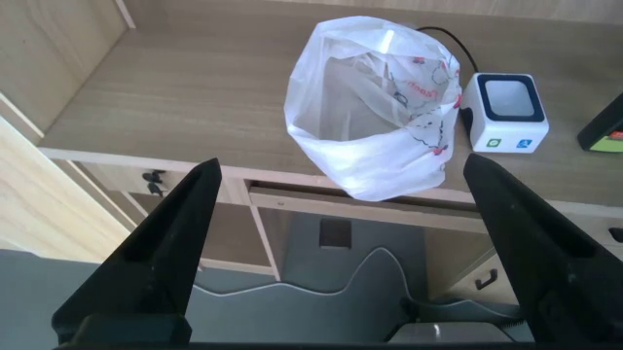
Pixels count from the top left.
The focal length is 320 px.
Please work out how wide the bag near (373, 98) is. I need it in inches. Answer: 9.6 in
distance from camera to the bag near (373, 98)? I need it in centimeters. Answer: 54.3 cm
